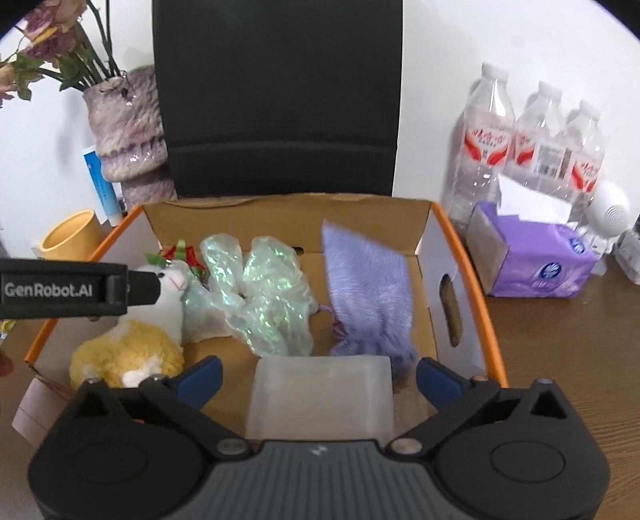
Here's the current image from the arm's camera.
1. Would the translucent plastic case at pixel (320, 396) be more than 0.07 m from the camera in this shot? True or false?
True.
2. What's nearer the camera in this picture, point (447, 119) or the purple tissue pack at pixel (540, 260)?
I'd say the purple tissue pack at pixel (540, 260).
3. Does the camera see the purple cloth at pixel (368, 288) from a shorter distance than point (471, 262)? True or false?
True.
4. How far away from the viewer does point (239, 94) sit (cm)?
It's about 22.9 cm away.
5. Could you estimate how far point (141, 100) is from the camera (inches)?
Roughly 10.3 in.
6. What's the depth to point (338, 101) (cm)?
Maybe 21.9 cm.
